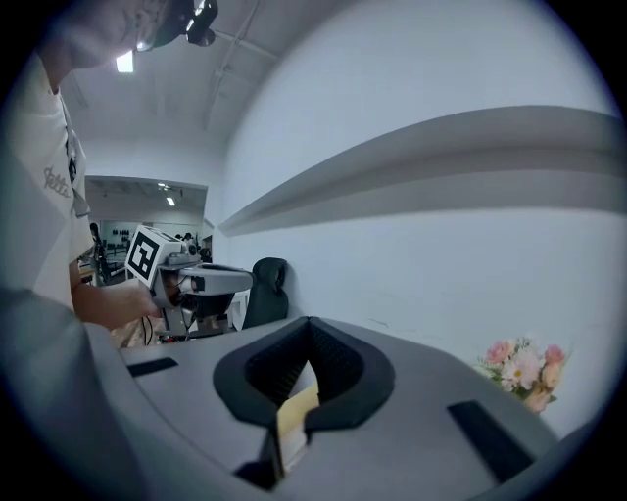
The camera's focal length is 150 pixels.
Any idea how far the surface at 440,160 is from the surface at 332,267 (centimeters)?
Approximately 51.5 cm.
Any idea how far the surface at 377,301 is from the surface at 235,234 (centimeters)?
Approximately 179.4 cm.
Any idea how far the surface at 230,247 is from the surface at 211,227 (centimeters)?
Approximately 70.6 cm.
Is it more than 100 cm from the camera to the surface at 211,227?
yes
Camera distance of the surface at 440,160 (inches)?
11.7 in or so.
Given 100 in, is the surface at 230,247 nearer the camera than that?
yes
